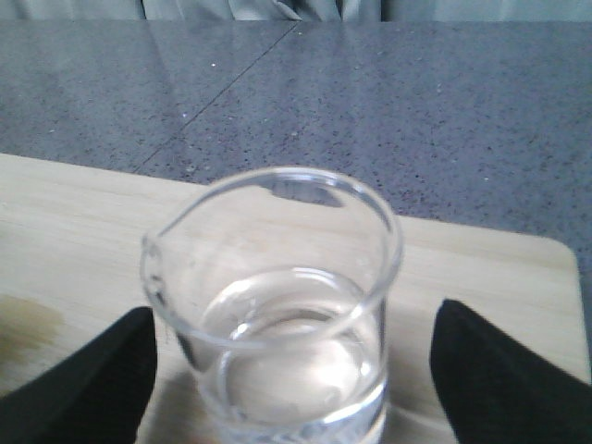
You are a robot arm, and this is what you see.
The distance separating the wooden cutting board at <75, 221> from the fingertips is 5in.
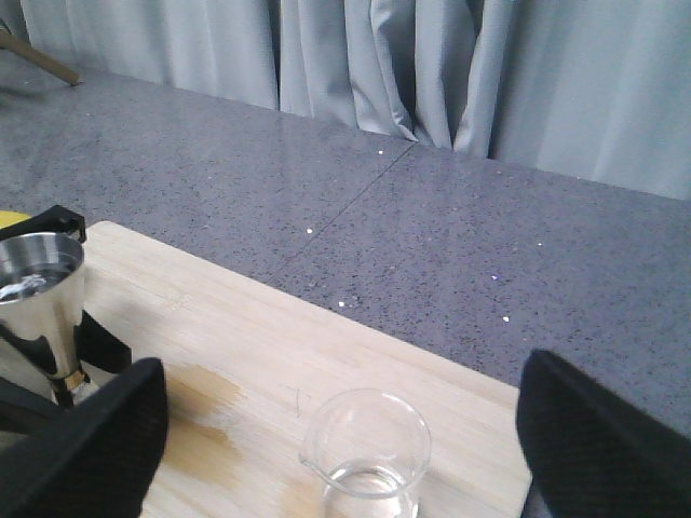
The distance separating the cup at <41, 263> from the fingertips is 7in.
